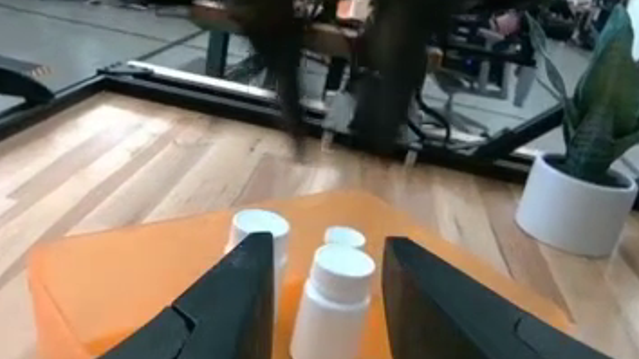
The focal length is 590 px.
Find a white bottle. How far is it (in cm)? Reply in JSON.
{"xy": [336, 293], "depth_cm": 33.6}
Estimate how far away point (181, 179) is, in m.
0.586
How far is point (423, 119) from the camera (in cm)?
79.3
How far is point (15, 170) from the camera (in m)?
0.541
